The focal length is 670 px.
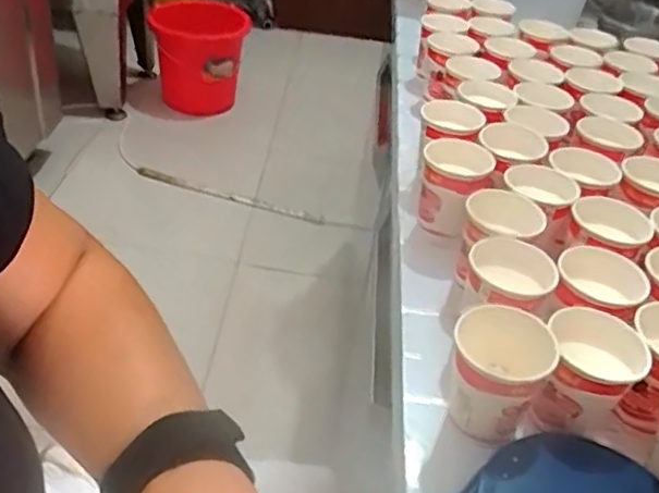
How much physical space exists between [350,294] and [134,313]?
54.13 inches

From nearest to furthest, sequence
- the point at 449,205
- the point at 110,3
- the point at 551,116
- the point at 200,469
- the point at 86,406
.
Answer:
the point at 200,469, the point at 86,406, the point at 449,205, the point at 551,116, the point at 110,3

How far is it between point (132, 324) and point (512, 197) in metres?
0.390

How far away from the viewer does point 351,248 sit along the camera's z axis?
1991 millimetres

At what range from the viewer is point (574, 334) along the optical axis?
0.504m

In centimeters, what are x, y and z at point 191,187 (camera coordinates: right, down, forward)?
(-44.1, -18.7, 210.6)

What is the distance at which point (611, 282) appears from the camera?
554mm

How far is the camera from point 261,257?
6.372 ft

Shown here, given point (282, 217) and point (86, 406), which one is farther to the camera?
point (282, 217)

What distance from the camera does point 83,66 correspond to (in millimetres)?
2348

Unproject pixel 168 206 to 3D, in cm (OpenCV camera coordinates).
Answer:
(-51.4, -12.8, 210.4)

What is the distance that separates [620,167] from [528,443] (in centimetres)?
33.6

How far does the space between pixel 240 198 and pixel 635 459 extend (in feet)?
5.613

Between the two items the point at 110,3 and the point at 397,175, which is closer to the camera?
the point at 397,175

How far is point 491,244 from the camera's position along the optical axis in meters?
0.579

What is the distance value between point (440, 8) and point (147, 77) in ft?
6.194

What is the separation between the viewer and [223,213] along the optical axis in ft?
6.729

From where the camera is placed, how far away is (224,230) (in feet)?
6.607

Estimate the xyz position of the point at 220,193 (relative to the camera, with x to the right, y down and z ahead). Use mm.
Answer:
(-351, -172, 2134)

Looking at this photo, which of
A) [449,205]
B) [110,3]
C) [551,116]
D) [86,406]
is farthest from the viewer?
[110,3]

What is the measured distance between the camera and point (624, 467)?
0.463 m

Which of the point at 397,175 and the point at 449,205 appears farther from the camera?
the point at 397,175

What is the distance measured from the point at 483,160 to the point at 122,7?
2209 millimetres
